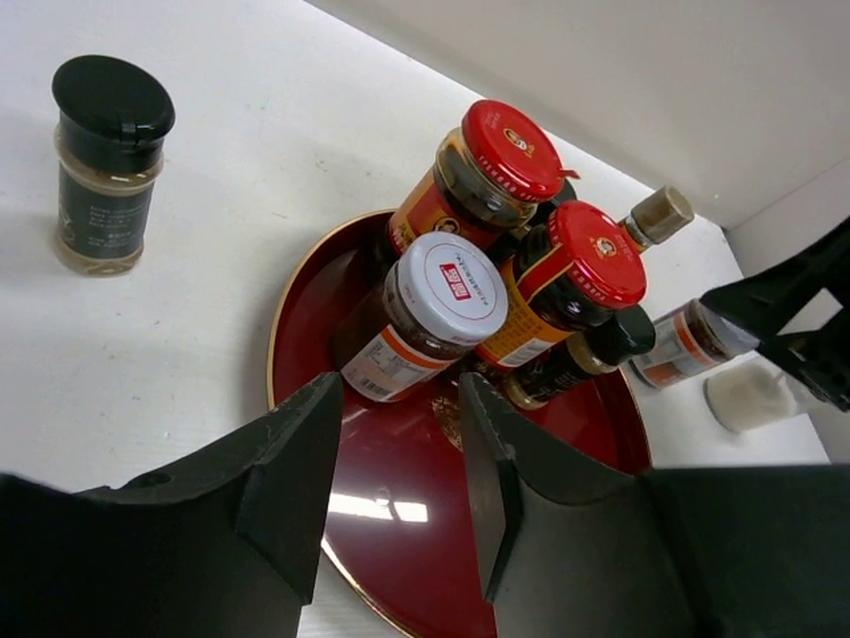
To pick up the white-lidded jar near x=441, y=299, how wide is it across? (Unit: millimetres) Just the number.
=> 54
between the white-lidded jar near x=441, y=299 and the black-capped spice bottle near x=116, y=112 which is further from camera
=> white-lidded jar
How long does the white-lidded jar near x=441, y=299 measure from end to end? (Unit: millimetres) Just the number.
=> 106
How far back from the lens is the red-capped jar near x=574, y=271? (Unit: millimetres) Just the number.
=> 254
